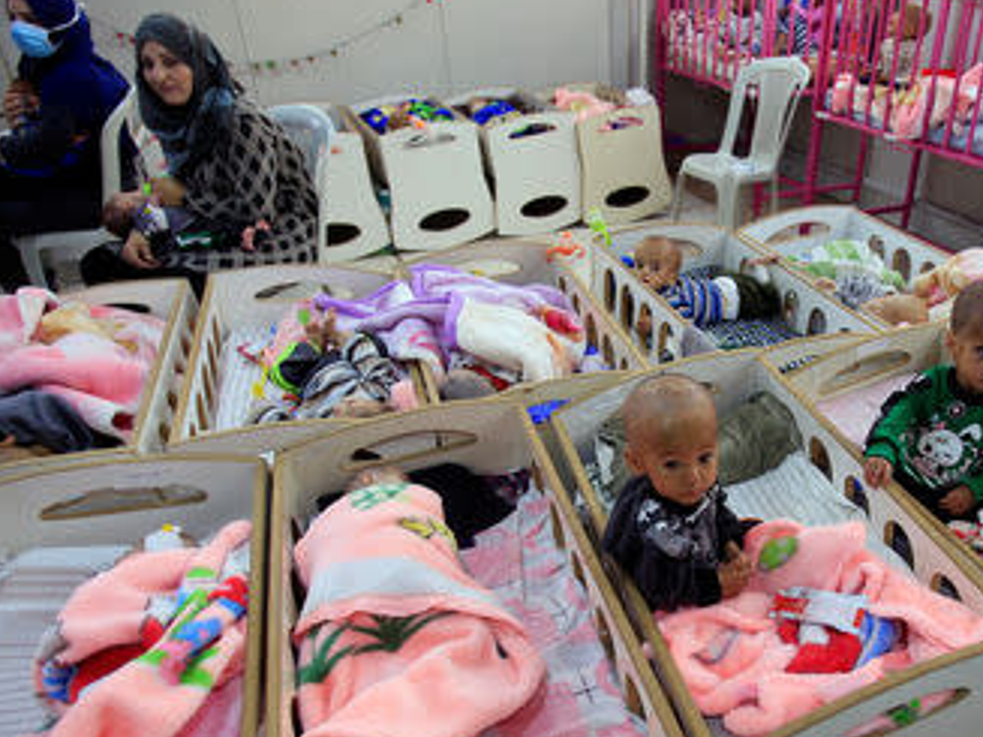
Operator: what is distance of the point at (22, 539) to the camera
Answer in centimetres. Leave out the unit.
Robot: 176.8
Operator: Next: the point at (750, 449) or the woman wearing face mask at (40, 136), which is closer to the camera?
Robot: point at (750, 449)
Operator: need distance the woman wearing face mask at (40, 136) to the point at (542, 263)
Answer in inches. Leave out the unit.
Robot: 65.5
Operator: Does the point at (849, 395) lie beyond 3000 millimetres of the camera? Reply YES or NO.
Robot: NO
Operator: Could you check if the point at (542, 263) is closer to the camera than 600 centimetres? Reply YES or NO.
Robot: YES
